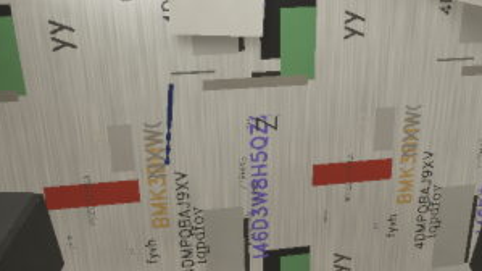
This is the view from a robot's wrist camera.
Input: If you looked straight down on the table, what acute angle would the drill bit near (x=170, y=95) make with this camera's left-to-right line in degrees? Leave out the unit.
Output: 85
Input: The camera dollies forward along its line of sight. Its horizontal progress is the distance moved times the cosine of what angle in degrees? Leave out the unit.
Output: 69
